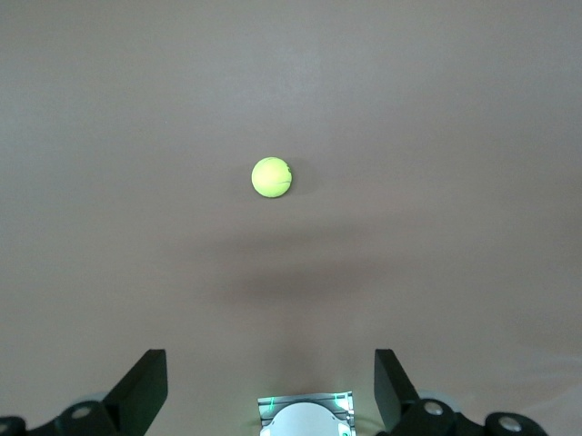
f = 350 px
I'm trying to figure out if the tennis ball @ (271,177) or point (109,371) is closer to the camera. Which? Reply in plain English.
It's the tennis ball @ (271,177).
From the viewpoint of this shot, is point (531,180) under 140 cm away? Yes or no?
Yes
Next: point (529,402) or point (43,30), which is closer to the camera? Reply in plain English.
It looks like point (43,30) is nearer.
Could you estimate how far point (356,255) is from the camera? Reply in plain English.
Maybe 64.3 cm.
From where this photo was taken, how far away is point (257,118)? Reply in plain English.
Maybe 59.0 cm.
Could you estimate how far point (38,287) is from the camera? Reply in plain English.
About 66.5 cm from the camera.
